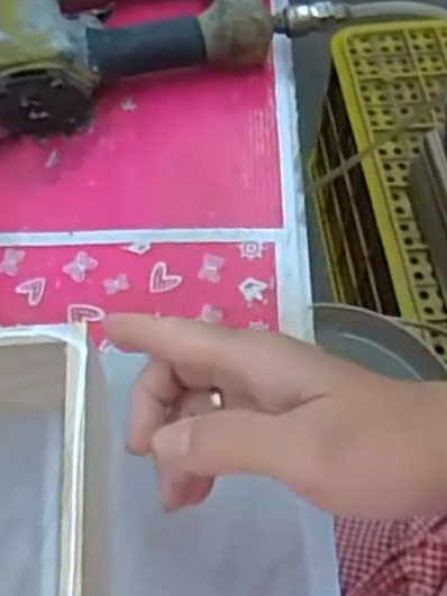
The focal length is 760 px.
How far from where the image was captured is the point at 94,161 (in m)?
0.51

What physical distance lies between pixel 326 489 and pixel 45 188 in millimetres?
304

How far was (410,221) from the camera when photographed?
0.93m

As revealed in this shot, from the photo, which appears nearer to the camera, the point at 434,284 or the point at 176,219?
the point at 176,219

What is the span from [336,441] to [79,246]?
257mm

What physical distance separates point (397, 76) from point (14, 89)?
28.37 inches

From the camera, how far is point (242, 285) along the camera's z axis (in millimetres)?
459

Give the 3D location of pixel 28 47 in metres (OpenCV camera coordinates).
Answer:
(-0.127, -0.163, 0.473)

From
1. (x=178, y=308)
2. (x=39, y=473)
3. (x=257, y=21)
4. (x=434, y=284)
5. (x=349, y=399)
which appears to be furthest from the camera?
(x=434, y=284)

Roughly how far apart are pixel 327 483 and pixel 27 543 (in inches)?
7.14

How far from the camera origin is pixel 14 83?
0.47 m

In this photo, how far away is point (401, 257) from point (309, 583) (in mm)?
594

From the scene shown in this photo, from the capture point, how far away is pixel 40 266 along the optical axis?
0.47 metres

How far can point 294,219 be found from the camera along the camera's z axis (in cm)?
48.1

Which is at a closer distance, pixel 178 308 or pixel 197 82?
pixel 178 308

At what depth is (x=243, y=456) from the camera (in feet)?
0.91

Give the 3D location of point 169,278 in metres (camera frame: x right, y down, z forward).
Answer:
(-0.033, -0.013, 0.461)

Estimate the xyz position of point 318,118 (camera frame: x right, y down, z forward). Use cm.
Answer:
(16.5, -31.2, 128.8)

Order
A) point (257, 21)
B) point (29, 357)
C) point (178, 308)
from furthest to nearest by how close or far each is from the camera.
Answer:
point (257, 21), point (178, 308), point (29, 357)

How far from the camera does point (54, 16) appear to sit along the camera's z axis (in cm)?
49.2

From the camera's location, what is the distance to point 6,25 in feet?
1.58

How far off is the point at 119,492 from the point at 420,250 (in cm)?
60.0

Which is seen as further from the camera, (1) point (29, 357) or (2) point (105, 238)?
(2) point (105, 238)
